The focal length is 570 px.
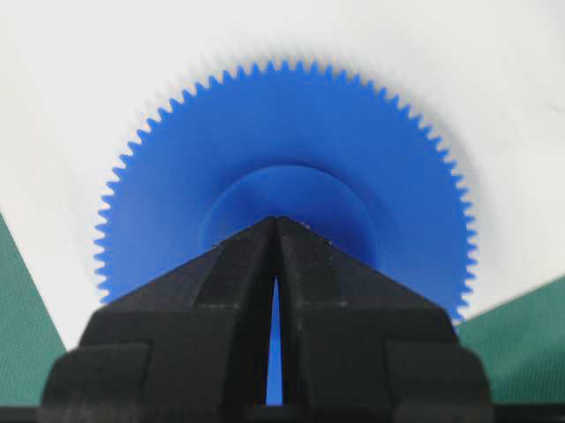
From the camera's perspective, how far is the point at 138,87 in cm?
18.3

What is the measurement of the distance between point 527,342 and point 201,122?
0.129 meters

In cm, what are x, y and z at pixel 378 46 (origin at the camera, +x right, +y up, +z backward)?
(3.1, 5.5, -18.0)

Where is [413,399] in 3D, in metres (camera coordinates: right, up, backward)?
(0.015, -0.021, -0.066)

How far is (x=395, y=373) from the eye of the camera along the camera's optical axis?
69mm

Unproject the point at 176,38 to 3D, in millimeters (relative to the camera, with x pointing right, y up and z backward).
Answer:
(-33, 58, -182)

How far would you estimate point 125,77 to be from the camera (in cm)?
18.3

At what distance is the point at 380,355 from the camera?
0.073m

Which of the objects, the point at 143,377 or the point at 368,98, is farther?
the point at 368,98

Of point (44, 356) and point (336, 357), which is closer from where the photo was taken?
point (336, 357)

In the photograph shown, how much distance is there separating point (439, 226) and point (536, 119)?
1.88 inches

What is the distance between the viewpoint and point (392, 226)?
0.171 meters

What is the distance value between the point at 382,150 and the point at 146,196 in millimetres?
72

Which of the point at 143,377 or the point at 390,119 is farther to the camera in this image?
the point at 390,119

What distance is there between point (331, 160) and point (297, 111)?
0.058 feet

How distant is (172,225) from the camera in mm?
175

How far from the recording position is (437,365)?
7.1cm

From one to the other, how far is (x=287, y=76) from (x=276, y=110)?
11mm

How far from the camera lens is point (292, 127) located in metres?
0.169

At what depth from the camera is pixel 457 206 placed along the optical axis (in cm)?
17.1
